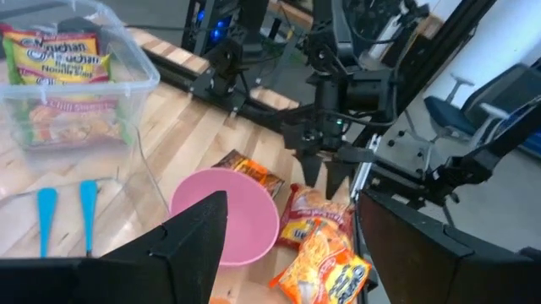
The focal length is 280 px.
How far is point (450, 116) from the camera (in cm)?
256.3
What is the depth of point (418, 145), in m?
3.022
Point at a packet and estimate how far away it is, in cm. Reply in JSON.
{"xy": [308, 210], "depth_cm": 46.3}
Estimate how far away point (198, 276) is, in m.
0.074
